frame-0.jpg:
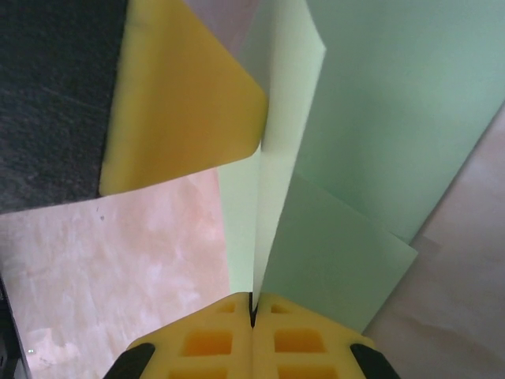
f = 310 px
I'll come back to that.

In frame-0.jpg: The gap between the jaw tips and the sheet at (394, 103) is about 3 inches.
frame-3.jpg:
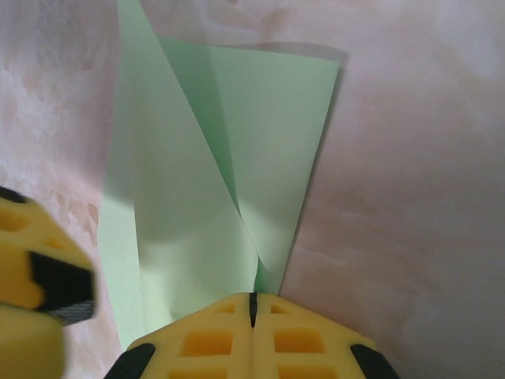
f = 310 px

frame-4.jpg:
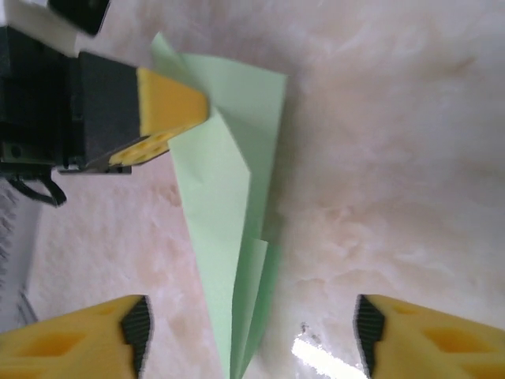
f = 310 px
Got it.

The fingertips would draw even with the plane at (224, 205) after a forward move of 3 inches.
